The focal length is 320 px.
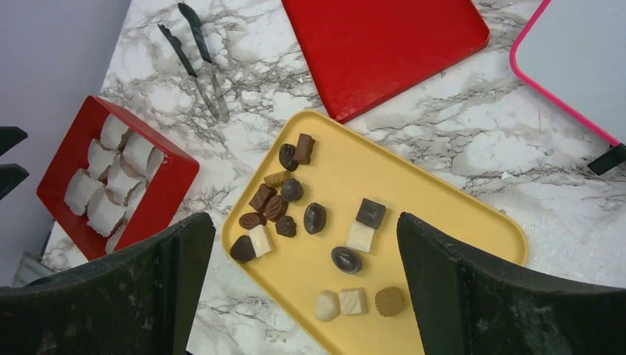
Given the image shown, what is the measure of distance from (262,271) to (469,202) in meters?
0.257

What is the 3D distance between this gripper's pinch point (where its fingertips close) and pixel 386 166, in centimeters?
24.0

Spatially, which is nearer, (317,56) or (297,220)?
(297,220)

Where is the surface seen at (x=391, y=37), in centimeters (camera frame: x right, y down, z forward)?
(9.6, -17.8, 40.0)

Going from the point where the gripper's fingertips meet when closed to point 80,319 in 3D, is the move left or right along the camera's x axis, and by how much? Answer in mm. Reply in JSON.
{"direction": "left", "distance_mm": 44}

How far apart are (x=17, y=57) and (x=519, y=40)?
2.569 ft

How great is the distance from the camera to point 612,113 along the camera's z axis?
0.265m

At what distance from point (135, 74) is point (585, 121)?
2.244 feet

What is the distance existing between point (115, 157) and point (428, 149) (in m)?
0.508

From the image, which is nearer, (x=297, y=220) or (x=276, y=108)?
(x=297, y=220)

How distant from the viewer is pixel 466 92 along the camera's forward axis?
0.353 meters

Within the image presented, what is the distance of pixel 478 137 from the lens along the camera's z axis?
33.8 centimetres

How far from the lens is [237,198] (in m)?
0.450

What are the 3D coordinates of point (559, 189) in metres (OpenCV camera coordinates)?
(0.232, 0.010, 0.300)

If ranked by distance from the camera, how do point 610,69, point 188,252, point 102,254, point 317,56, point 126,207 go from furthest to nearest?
point 126,207 → point 102,254 → point 317,56 → point 610,69 → point 188,252

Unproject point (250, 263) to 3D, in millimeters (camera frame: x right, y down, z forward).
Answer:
(-83, 109, 416)

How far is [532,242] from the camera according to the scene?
0.300m

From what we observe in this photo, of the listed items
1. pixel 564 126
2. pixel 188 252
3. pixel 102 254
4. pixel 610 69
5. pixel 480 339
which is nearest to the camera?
pixel 480 339

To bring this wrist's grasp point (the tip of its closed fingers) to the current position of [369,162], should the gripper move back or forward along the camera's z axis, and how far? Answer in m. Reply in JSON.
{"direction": "forward", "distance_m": 0.230}

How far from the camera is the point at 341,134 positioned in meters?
0.400

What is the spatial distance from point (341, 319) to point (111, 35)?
752 millimetres

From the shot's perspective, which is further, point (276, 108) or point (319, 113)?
point (276, 108)

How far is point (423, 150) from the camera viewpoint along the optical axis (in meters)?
0.359

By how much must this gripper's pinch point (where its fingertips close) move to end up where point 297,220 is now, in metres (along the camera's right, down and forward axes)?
(-0.016, 0.032, 0.252)

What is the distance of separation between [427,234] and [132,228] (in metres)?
0.445

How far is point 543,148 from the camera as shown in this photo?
312mm

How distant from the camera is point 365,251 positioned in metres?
0.343
